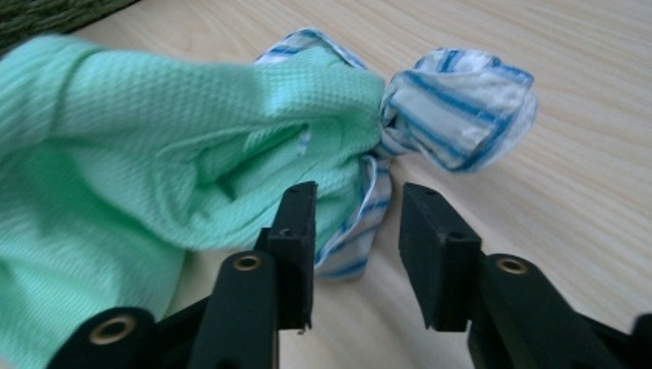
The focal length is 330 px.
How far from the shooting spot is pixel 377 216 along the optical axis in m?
0.13

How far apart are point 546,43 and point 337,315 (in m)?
0.20

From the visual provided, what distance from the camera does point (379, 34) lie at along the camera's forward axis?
222mm

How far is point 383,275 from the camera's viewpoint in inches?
5.52

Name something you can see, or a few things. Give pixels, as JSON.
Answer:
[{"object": "blue-striped cloth", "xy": [463, 108]}]

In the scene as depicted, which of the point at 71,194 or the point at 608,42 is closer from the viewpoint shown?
the point at 71,194

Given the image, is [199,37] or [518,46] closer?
[518,46]

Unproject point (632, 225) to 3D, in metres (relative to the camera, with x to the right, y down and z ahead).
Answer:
(0.131, 0.017, 0.140)

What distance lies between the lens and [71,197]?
124 millimetres

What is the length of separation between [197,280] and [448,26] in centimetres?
21.3

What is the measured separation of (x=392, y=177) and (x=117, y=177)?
0.12 m

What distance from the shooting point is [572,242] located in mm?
139

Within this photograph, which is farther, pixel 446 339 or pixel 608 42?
pixel 608 42

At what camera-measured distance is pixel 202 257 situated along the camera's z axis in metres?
0.15

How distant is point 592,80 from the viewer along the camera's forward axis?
183mm

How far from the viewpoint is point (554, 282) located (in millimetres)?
132

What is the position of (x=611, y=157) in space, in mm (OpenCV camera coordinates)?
(136, -13, 157)

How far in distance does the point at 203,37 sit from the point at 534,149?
0.737 ft
